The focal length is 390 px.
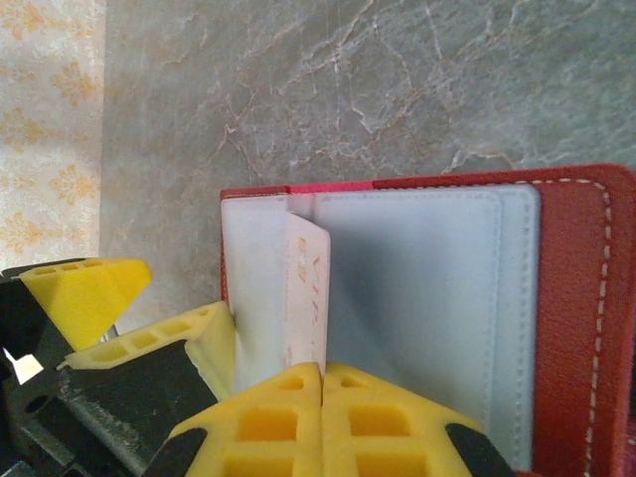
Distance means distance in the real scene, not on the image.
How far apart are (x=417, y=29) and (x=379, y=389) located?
86 mm

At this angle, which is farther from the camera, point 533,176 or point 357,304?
point 357,304

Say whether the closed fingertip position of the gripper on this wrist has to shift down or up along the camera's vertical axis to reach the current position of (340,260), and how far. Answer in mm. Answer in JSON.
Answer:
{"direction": "up", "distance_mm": 28}

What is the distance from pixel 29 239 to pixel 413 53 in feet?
2.083

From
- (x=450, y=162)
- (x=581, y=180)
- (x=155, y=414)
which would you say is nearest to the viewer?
(x=581, y=180)

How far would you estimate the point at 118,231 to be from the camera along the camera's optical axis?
44.3 centimetres

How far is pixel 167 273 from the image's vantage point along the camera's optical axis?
0.923 feet

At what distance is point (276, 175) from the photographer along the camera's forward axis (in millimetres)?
154

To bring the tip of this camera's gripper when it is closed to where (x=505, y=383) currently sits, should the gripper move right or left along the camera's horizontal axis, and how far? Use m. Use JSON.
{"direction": "right", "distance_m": 0.034}

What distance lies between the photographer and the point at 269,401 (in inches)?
2.84

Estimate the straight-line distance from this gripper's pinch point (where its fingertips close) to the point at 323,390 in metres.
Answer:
0.017

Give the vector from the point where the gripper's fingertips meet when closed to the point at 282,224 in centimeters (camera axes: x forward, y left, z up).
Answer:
(4.3, 1.4, 3.9)

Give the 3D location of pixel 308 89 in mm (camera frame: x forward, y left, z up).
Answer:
(137, 5, 51)

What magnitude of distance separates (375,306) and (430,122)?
0.048 metres

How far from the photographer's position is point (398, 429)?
71 mm

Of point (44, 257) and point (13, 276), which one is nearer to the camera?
point (13, 276)

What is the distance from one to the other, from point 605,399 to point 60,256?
2.222 feet

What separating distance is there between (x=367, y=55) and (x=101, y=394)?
0.126 meters

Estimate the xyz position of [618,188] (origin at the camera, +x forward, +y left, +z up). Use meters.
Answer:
(0.061, -0.047, 0.007)

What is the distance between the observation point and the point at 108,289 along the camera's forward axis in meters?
0.224

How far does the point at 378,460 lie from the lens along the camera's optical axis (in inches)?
2.29

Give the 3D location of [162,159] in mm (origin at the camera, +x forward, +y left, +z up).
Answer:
(291, 120, 57)

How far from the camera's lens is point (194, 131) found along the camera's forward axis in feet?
0.764

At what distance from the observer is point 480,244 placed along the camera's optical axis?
77mm

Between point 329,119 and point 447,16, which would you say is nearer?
point 447,16

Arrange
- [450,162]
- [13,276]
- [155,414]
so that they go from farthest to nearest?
1. [13,276]
2. [155,414]
3. [450,162]
